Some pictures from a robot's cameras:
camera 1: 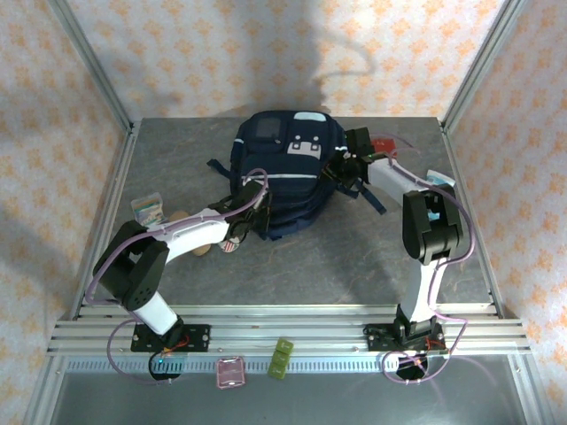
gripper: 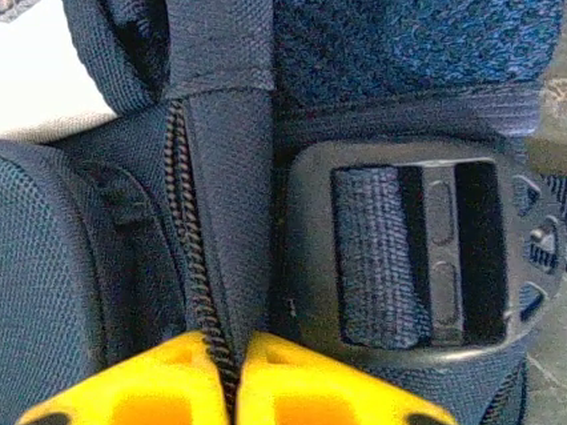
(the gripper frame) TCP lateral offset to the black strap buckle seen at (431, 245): Right by 3.1 cm.
